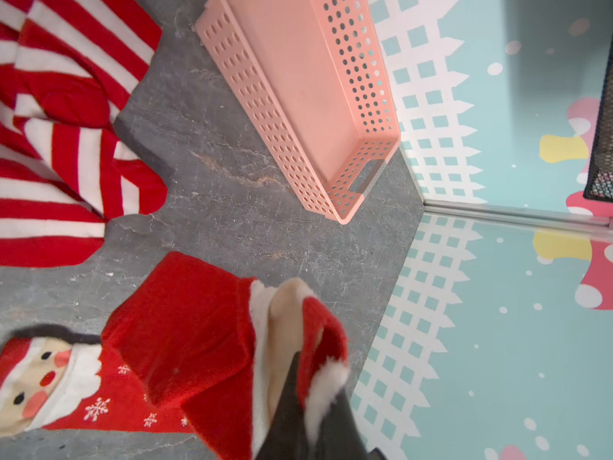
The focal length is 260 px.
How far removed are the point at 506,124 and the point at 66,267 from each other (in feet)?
2.299

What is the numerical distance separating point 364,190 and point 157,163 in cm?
28.0

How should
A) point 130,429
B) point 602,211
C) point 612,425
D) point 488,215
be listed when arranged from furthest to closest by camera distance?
1. point 488,215
2. point 602,211
3. point 612,425
4. point 130,429

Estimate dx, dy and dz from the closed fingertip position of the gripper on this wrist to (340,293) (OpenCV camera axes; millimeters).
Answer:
(70, 76, 449)

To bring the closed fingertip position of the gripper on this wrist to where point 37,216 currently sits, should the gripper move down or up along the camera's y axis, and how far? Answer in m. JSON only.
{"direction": "up", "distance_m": 0.058}

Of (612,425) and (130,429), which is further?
(612,425)

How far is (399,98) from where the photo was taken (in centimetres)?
55.9

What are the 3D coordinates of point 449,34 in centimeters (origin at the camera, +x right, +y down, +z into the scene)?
(23.6, -30.2, 41.1)

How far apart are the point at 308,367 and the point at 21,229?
262mm

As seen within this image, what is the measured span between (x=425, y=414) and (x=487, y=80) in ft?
2.155

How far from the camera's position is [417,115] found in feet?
1.890

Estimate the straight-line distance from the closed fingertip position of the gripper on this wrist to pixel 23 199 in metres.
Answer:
0.255

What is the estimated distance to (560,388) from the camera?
0.486 m

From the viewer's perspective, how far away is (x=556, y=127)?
1.476 feet

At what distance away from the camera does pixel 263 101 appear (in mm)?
291

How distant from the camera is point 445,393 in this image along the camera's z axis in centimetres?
58.2

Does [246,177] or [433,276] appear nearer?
[246,177]

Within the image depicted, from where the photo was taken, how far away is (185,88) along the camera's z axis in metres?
0.283

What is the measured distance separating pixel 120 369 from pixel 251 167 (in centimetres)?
25.9

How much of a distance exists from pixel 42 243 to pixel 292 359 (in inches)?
10.04

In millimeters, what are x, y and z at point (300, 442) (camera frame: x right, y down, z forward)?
(-1, 45, 60)

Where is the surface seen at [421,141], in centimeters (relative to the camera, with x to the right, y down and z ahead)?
(28.8, -20.8, 63.3)

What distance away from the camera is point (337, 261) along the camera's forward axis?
1.715ft

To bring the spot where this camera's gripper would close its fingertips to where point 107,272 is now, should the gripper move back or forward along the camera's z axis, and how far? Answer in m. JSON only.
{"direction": "forward", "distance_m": 0.168}

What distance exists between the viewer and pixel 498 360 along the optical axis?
0.558 m

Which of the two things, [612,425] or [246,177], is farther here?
[612,425]

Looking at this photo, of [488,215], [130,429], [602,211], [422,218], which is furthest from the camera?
[422,218]
